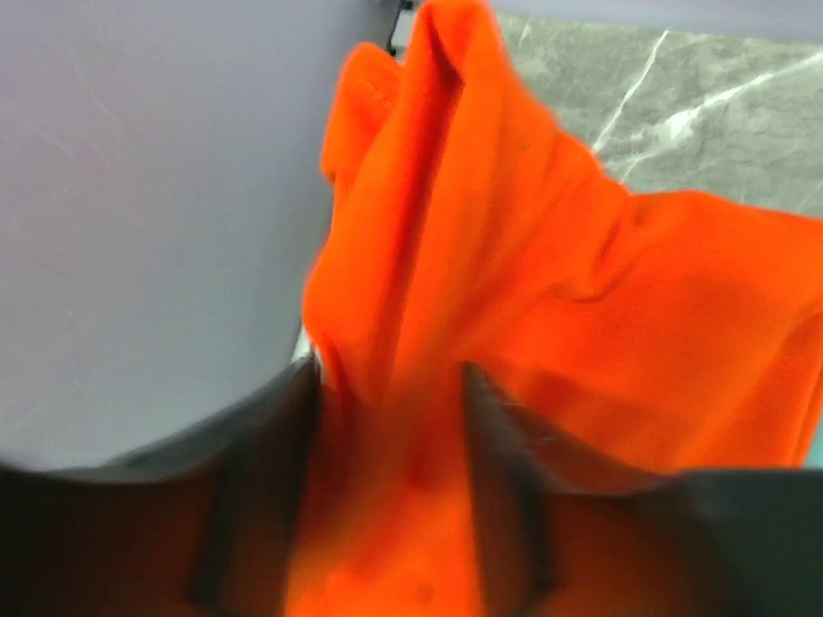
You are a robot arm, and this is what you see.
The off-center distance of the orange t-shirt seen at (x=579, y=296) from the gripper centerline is 2.4 inches to the right.
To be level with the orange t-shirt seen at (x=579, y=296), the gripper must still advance 1.2 inches.
